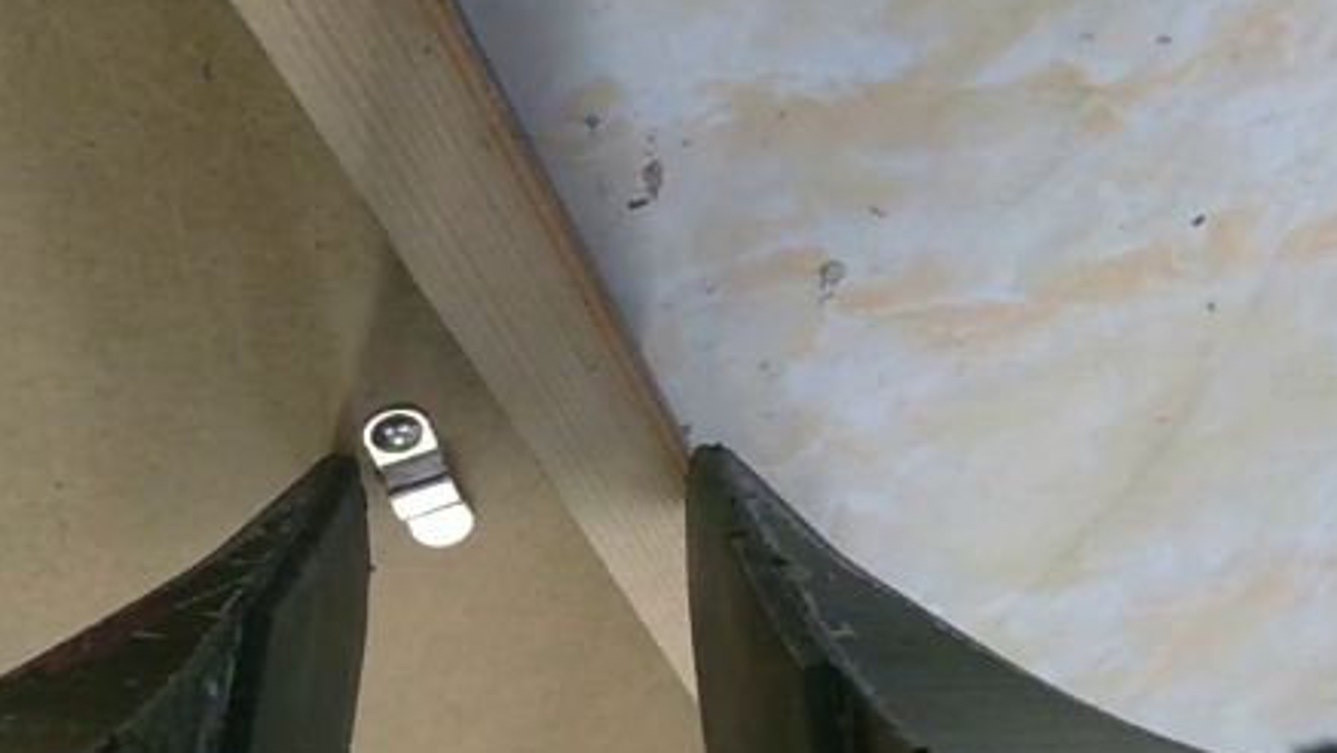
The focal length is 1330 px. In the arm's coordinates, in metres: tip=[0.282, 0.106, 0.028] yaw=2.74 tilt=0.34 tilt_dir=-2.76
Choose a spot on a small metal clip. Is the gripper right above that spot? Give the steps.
Small metal clip: at (402, 445)
Where the gripper would land: (525, 470)
Offset right in the image ≈ -0.012 m
Offset up in the image ≈ 0.000 m
Image right, in the arm's axes = (cos(yaw), sin(yaw)) = (cos(2.74), sin(2.74)) = (-0.920, 0.391)
Image up, in the arm's axes = (-sin(yaw), cos(yaw)) = (-0.391, -0.920)
Move = offset right × image right + offset up × image up = -0.012 × (-0.920, 0.391) + 0.000 × (-0.391, -0.920) = (0.011, -0.005) m
Goal = tip + move = (0.282, 0.106) + (0.011, -0.005) = (0.293, 0.101) m
Length of the move = √(0.011² + (-0.005)²) = 0.012 m
Lined up (within 0.02 m)? 0.012 < 0.02, so yes
